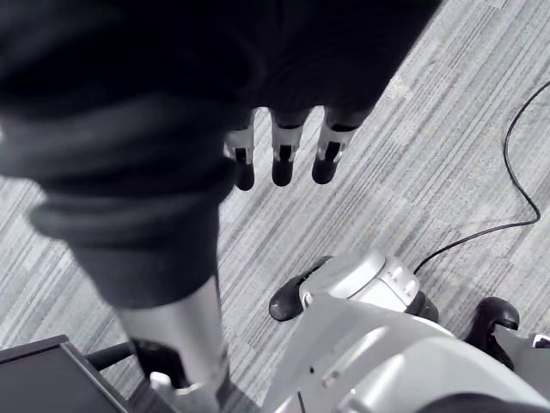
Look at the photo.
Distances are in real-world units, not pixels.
The straight-line distance between the point at (253, 271) and the point at (370, 205) is 0.30 m.
From the viewpoint, the point at (543, 136) is farther than the point at (52, 360) by approximately 0.13 m.
Of the point at (32, 53) and the point at (370, 205), the camera is farther from the point at (370, 205).
The depth of the point at (530, 98) is 0.52 m.
Judging by eye, the point at (537, 157) is 0.50 m from the camera.
Seen from the camera, the point at (253, 271) lies at a depth of 0.60 m.
